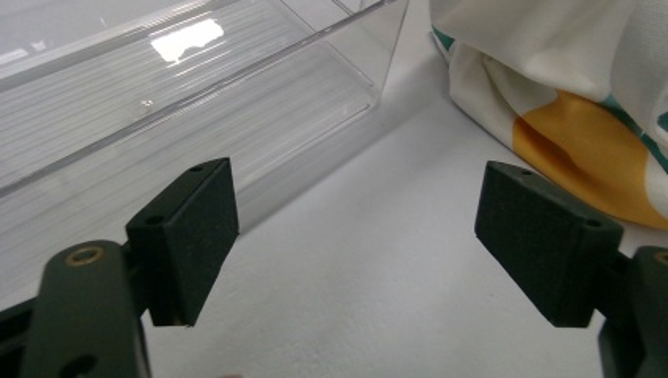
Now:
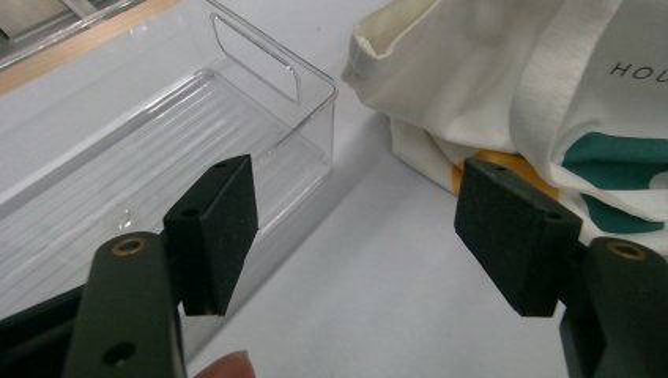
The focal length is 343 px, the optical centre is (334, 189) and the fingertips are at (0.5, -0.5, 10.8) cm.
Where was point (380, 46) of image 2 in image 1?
out of view
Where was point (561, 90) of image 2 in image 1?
out of view
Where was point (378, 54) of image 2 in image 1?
out of view
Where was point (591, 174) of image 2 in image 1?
out of view
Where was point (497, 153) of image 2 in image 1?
[580, 99]
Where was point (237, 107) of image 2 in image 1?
[282, 23]
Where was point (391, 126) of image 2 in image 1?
[450, 66]
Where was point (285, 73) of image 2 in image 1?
out of view
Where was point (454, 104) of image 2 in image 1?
[541, 35]
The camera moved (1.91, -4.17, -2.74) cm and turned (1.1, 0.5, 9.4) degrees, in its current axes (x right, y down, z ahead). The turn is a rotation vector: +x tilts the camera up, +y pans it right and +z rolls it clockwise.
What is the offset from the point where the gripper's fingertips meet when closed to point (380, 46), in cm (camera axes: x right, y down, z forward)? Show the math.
Match in image 1: out of view, so can't triangulate
Depth by eye: about 16.6 cm
Right of the camera = (x - centre x) * depth / focal length = (380 - 334) * 16.6 / 343 = 2.2 cm
Down from the camera = (y - centre y) * depth / focal length = (46 - 189) * 16.6 / 343 = -6.9 cm
From the fingertips = (right, down, depth) - fingertips = (2.2, -6.9, 16.6) - (0.5, -0.5, 10.8) = (1.7, -6.4, 5.8) cm
Is that point where the fingertips would close? no
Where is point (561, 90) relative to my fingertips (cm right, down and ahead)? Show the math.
Match in image 1: out of view, so can't triangulate
Depth by eye: about 15.3 cm
Right of the camera: about 10.3 cm
Down from the camera: about -4.5 cm
From the fingertips = (right, down, depth) - fingertips = (10.3, -4.5, 15.3) - (0.5, -0.5, 10.8) = (9.8, -4.0, 4.5) cm
Is that point where the fingertips would close? no
